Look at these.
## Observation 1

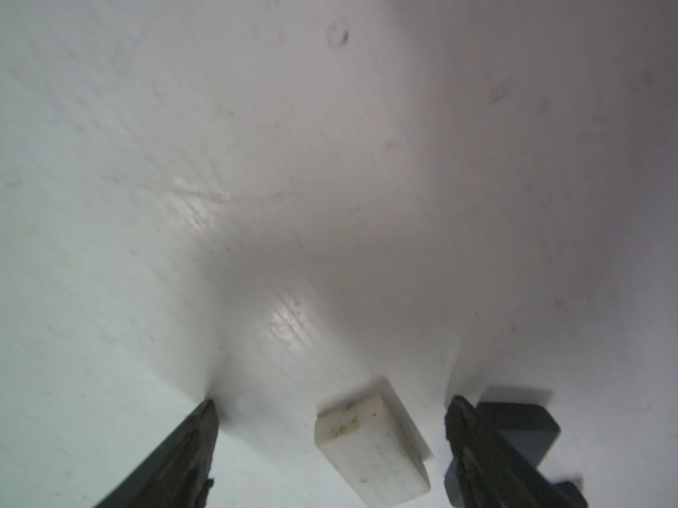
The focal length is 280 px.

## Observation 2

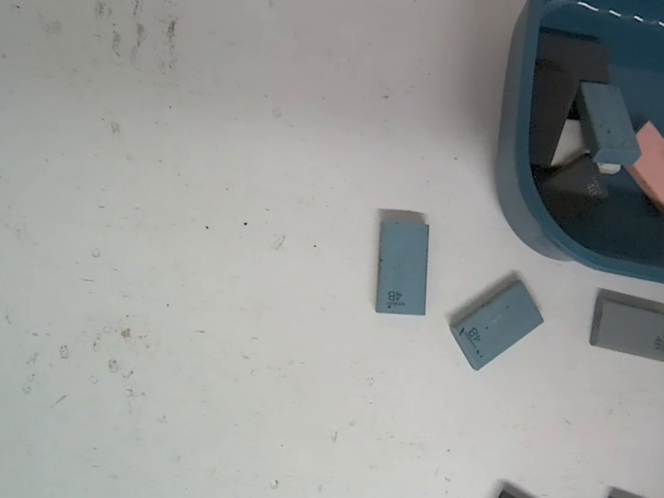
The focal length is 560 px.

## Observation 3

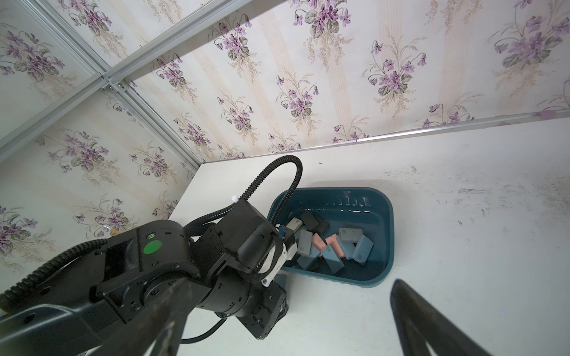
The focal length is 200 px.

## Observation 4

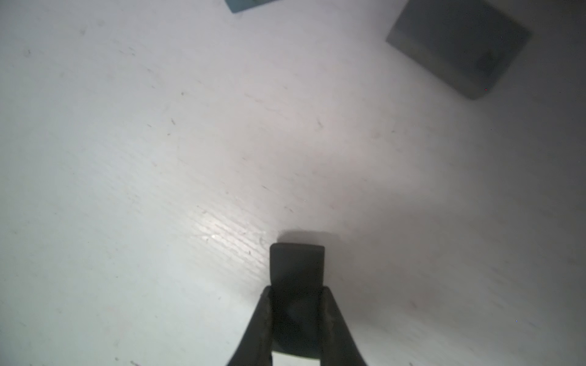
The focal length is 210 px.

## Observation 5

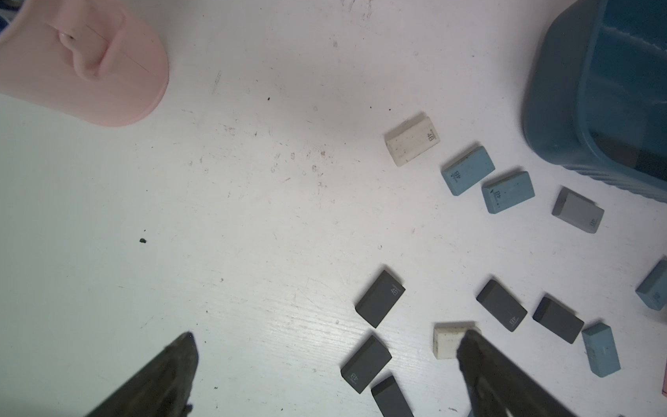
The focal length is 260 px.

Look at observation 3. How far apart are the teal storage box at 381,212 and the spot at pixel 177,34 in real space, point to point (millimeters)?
About 571 mm.
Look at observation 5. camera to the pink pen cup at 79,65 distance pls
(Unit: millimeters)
About 137 mm.
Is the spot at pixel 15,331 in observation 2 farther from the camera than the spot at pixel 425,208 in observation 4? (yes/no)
Yes.
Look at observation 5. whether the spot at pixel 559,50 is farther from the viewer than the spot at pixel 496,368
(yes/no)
Yes.
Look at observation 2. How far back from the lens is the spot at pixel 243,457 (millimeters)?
About 278 mm.
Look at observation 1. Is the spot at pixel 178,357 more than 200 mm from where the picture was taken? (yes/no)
No.
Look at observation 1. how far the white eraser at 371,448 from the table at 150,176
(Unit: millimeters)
About 97 mm.
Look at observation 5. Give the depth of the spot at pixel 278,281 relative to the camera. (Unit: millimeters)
About 244 mm.
